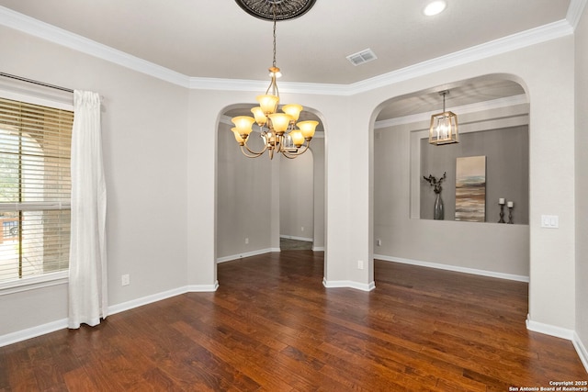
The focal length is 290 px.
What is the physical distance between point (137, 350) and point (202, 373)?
0.72 meters

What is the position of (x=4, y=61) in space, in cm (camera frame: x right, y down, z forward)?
(-251, -117, 250)

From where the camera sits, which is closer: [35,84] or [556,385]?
[556,385]

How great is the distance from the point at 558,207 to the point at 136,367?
152 inches

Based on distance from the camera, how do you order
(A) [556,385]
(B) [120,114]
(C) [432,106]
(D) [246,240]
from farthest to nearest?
(D) [246,240] → (C) [432,106] → (B) [120,114] → (A) [556,385]

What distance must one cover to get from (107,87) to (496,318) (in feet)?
16.1

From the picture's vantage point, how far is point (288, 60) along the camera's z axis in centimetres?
331

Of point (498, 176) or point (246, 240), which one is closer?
point (498, 176)

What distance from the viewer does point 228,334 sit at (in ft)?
8.93

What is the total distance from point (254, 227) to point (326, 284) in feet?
8.82

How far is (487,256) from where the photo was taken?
479 cm

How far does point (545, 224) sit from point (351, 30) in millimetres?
2590

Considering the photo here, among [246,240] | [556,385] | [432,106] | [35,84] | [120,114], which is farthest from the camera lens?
[246,240]

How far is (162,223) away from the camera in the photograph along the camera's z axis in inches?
143

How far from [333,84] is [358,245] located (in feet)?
7.54

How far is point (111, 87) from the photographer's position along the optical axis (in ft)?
10.4

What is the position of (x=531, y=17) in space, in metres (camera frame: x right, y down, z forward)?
(2.09, -1.57, 2.53)

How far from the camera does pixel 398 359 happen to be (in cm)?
233

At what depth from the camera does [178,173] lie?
3.81m

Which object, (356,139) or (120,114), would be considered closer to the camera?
(120,114)

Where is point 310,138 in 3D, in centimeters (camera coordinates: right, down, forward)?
(15, -52, 260)

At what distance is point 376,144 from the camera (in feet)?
20.1

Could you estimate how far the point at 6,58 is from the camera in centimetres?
251
